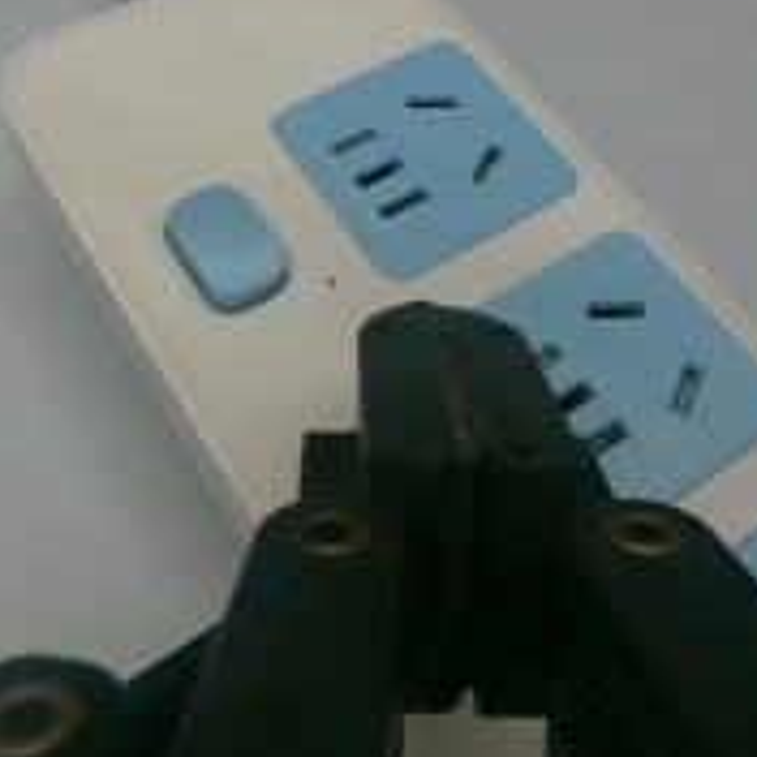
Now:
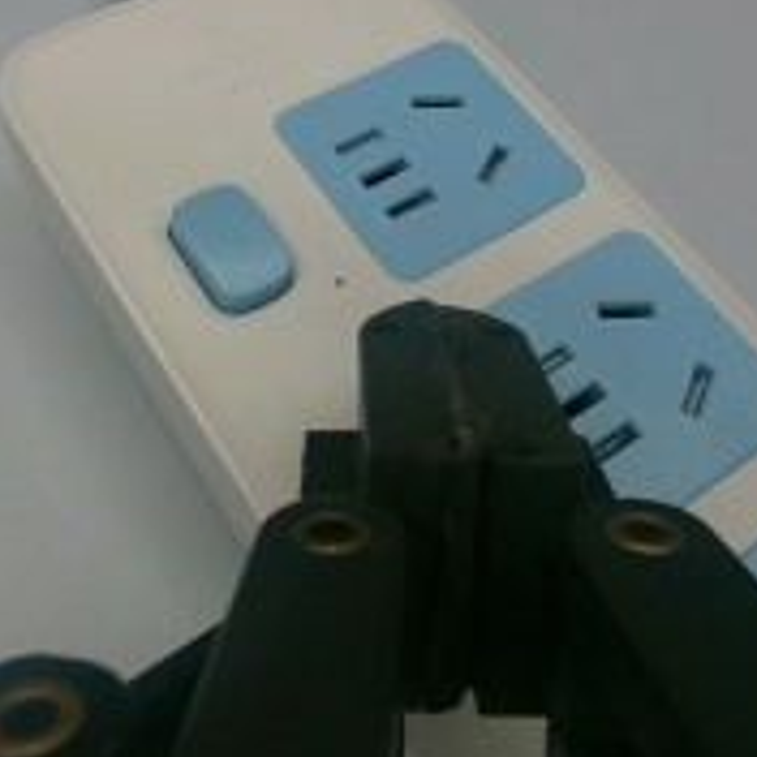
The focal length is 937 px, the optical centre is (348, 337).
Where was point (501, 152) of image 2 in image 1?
[495, 152]
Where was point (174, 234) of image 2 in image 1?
[169, 234]
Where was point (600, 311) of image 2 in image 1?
[590, 311]
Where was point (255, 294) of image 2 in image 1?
[249, 294]
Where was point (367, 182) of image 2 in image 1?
[362, 182]
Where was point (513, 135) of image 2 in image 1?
[508, 135]
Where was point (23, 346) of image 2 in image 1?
[26, 343]
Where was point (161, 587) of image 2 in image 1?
[158, 580]
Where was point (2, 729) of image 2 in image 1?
on the gripper
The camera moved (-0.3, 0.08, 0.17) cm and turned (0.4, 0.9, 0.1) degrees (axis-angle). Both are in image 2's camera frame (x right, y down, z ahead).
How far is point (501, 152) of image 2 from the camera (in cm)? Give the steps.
Same point in image 1: (495, 152)
Lens distortion: small
With the camera's turn undone = (495, 152) rotated by (-0.4, -0.9, -0.1) degrees = (479, 159)
Shift in x = 479 − 501 = -22 px
Pixels from centre = 479 − 348 = 131 px
Depth = (focal length × move right − pixels from centre × move ahead) / shift = (937 × (-0.3) − 131 × 0.17) / (-22) = (-281.1 − 22.27) / (-22) = -303.37 / (-22) = 13.8 cm
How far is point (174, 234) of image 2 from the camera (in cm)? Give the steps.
Same point in image 1: (169, 234)
Lens distortion: small
With the camera's turn undone = (169, 234) rotated by (-0.4, -0.9, -0.1) degrees = (154, 241)
Shift in x = 154 − 174 = -20 px
Pixels from centre = 154 − 348 = -194 px
Depth = (focal length × move right − pixels from centre × move ahead) / shift = (937 × (-0.3) − (-194) × 0.17) / (-20) = (-281.1 − (-32.98)) / (-20) = -248.12 / (-20) = 12.4 cm
